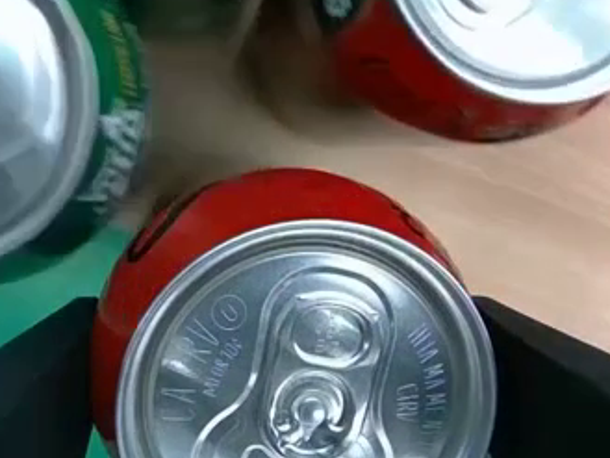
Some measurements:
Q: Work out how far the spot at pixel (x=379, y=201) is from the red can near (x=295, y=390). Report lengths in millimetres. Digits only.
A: 31
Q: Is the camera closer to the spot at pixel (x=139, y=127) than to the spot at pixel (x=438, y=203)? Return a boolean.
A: true
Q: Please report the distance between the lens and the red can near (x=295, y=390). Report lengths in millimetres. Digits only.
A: 86
